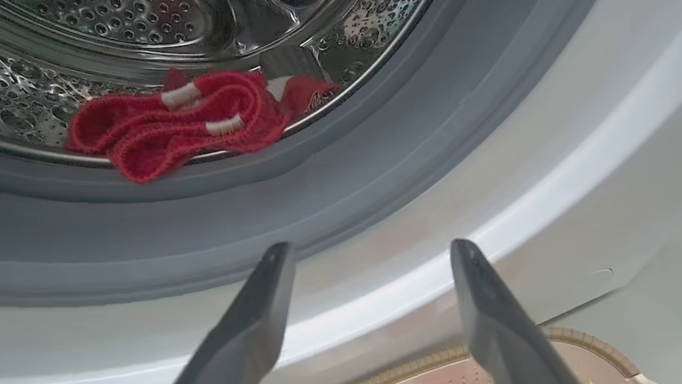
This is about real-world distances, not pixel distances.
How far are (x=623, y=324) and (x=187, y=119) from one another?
432 millimetres

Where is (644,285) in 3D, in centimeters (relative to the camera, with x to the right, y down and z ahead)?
(31.6, 9.9, 39.9)

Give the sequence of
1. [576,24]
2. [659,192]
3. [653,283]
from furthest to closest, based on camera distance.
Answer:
[653,283] → [659,192] → [576,24]

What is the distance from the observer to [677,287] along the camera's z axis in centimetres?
39.1

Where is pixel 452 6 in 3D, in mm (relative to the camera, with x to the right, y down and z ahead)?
(43, -72, 151)

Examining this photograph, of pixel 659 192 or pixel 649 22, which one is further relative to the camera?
pixel 659 192

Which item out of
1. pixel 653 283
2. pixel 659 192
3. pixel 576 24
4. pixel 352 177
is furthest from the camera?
pixel 653 283

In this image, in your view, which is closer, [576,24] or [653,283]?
[576,24]

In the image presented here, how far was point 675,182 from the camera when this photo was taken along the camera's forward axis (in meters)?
0.212

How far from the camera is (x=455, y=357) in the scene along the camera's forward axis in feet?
0.889

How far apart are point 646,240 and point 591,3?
248 mm

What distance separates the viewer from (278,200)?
173 mm

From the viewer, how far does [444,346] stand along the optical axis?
0.889 feet

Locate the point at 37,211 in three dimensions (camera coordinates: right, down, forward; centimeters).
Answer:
(-12.4, 0.8, 16.8)

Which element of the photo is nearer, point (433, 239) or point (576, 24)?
point (576, 24)

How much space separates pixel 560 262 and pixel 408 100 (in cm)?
16.4

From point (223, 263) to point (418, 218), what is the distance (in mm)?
83

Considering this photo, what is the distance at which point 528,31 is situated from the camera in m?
0.119

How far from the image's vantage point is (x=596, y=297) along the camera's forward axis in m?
0.377

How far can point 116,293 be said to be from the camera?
0.503 feet

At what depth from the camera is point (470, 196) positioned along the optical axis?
17.6cm

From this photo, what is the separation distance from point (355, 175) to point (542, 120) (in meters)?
0.076

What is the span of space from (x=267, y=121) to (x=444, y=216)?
0.316ft
